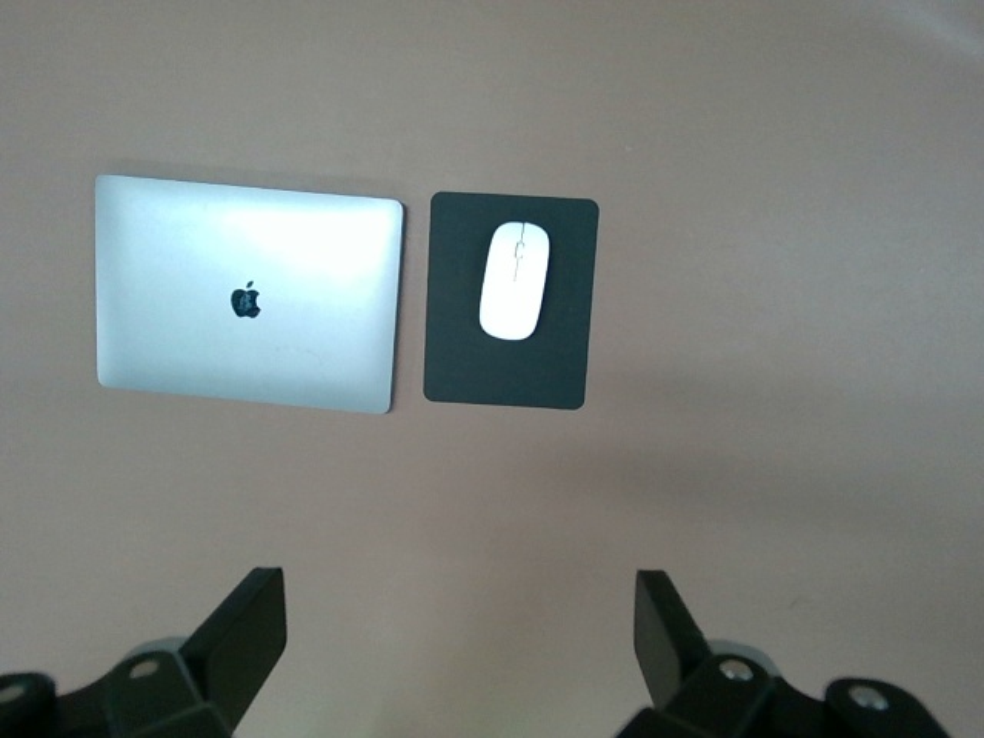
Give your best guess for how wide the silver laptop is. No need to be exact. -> 21 cm.
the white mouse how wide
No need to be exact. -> 6 cm.
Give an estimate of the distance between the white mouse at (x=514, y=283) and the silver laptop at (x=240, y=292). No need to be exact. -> 27 cm.
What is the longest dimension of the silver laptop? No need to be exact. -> 30 cm.
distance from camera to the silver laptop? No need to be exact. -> 59 cm.
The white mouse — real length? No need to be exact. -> 11 cm.
